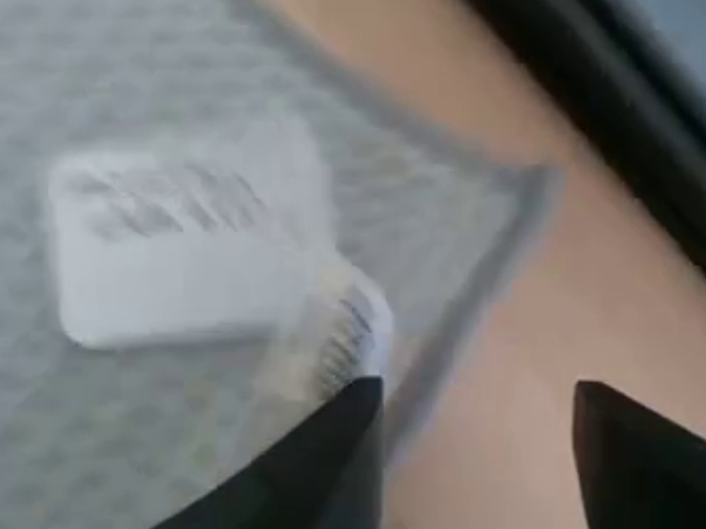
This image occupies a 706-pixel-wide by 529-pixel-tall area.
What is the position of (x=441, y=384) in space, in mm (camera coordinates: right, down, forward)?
(19, 25, 143)

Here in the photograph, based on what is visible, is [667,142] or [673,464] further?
[667,142]

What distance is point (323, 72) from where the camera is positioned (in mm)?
148

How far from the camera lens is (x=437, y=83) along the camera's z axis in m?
0.156

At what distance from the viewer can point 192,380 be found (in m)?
0.130

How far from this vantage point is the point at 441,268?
148 millimetres

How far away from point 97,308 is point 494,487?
0.086 m

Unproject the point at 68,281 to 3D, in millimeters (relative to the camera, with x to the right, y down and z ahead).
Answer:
(-50, 3, 127)

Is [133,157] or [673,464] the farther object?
[133,157]

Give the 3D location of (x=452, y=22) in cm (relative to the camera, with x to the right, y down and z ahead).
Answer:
(2.3, -5.6, 16.0)

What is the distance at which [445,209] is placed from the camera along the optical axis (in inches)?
5.94

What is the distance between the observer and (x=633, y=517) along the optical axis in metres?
0.085

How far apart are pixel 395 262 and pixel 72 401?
66mm

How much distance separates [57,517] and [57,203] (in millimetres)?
55

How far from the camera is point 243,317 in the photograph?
0.441 ft

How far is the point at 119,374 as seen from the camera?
0.126 m

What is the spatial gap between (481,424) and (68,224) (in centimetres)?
9.0

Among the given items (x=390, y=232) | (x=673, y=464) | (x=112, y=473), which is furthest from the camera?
(x=390, y=232)

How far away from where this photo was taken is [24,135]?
0.425ft

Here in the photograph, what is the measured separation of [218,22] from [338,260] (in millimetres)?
53

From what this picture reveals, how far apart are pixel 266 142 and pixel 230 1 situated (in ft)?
0.098

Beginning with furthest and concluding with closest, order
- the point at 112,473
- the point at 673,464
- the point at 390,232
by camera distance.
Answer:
1. the point at 390,232
2. the point at 112,473
3. the point at 673,464
